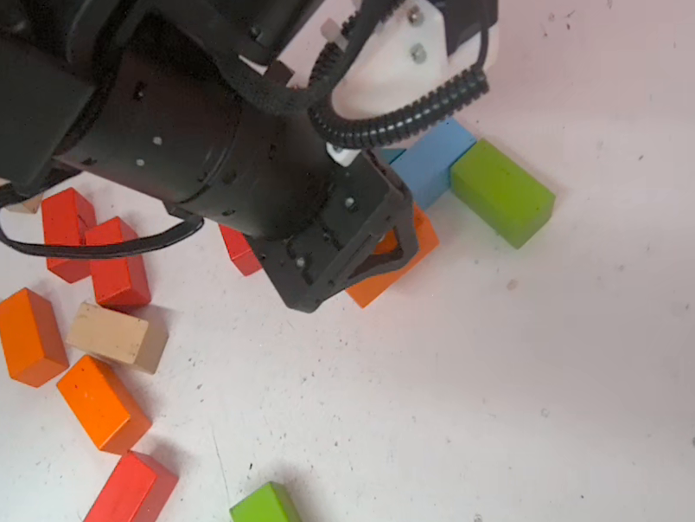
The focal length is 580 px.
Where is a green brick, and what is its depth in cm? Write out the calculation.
Location: (511, 201)
Opposite edges: (462, 157), (541, 227)
Apparent size = √((541 − 462)² + (227 − 157)²) = 106 px
Actual size ≈ 6.7 cm
Depth = focal length × actual size ÷ apparent size = 580 × 6.7 ÷ 106 = 36.7 cm
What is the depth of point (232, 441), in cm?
38.6
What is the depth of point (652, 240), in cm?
37.3
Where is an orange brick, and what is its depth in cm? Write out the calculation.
Location: (33, 345)
Opposite edges: (19, 291), (43, 383)
Apparent size = √((43 − 19)² + (383 − 291)²) = 95 px
Actual size ≈ 6.5 cm
Depth = focal length × actual size ÷ apparent size = 580 × 6.5 ÷ 95 = 39.7 cm
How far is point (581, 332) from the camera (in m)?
0.361
